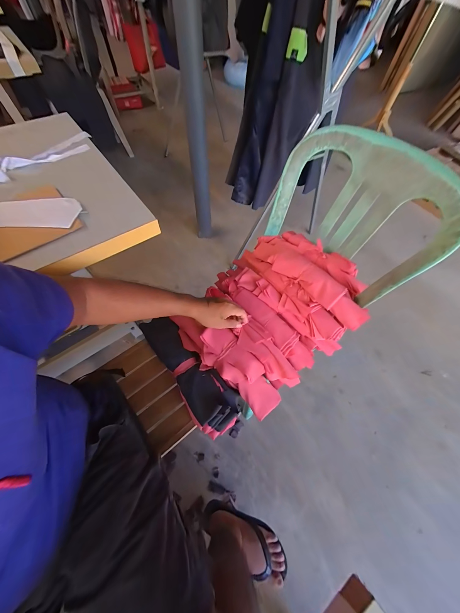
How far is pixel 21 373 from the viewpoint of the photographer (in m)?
0.182

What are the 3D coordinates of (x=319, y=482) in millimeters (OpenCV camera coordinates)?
(338, 665, 813)

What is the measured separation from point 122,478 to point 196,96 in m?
1.391

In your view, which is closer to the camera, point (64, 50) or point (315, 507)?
point (315, 507)

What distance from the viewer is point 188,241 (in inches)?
56.47

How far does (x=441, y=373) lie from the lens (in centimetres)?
103.4

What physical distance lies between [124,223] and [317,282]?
47.7cm

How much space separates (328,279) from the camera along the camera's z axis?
54.6cm

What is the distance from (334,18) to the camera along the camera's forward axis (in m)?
0.574

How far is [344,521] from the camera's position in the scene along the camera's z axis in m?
0.757

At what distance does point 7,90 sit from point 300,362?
1654mm

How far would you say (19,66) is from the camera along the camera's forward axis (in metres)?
0.809

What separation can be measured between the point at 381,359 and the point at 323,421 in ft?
1.454

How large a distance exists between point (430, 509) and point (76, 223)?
1385mm

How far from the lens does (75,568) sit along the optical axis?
10.80 inches

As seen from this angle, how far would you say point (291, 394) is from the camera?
97.3 cm

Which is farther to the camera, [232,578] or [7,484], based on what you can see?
[232,578]

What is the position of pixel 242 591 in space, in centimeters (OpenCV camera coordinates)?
(2.0, 46.3, 34.9)

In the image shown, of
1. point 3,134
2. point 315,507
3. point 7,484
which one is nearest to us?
point 7,484

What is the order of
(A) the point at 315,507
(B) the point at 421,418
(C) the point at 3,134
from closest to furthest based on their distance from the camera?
(C) the point at 3,134 → (A) the point at 315,507 → (B) the point at 421,418

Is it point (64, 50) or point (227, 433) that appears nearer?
point (227, 433)

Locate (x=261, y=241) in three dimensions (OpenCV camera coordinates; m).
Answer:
(0.099, -0.206, 0.687)

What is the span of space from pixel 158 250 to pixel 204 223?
15.28 inches
